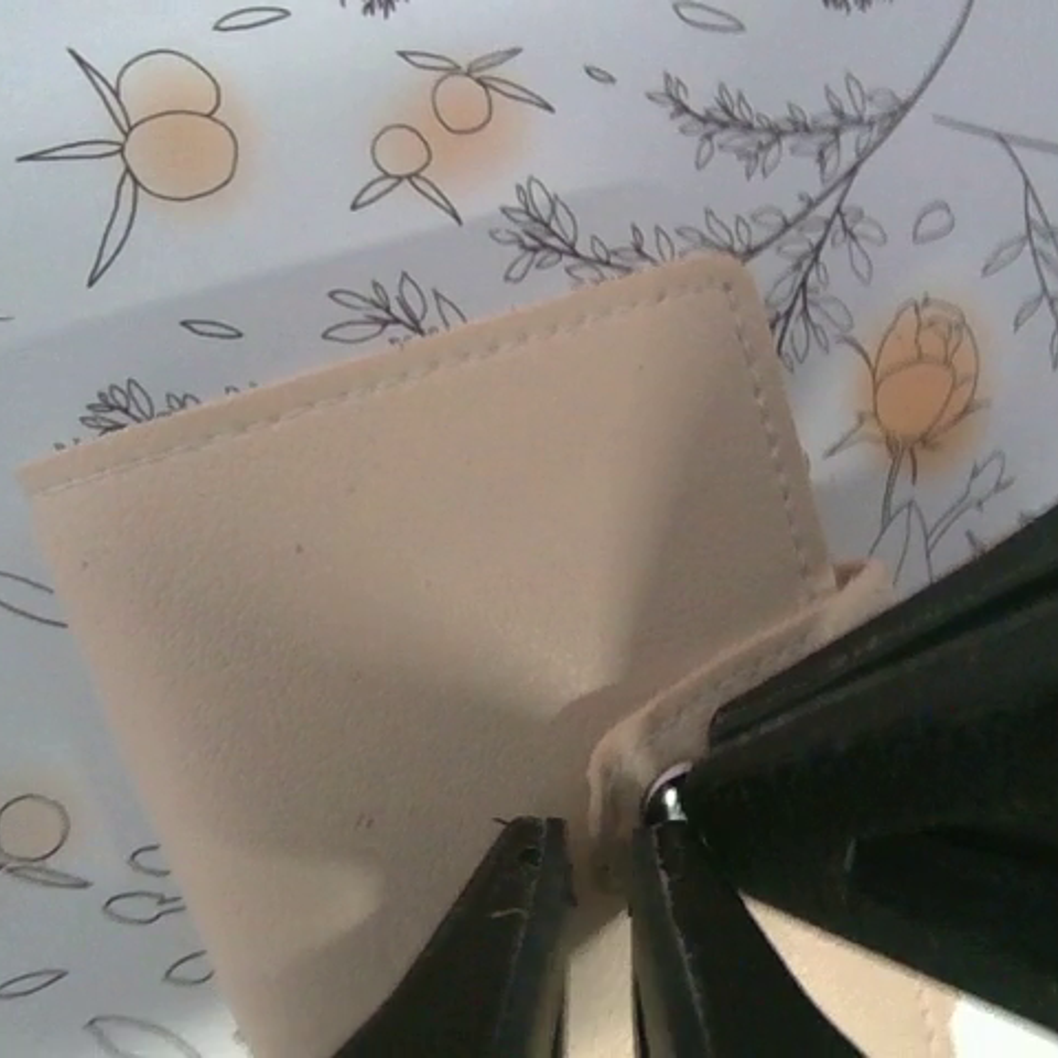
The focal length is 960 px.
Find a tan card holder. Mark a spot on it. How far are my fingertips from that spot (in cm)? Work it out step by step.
Where the fingertips would meet: pixel (602, 871), depth ≈ 9.5 cm
Tan card holder: pixel (439, 567), depth ≈ 9.3 cm
Forward = object depth − fingertip depth = 9.3 − 9.5 = -0.2 cm
Right of the fingertips ≈ -1.6 cm
Down from the fingertips ≈ -3.0 cm
Distance = √(forward² + right² + down²) = √((-0.2)² + (-1.6)² + (-3.0)²) = 3.4 cm
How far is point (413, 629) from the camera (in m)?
0.09
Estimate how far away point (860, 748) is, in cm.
7.6
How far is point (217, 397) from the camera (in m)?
0.10
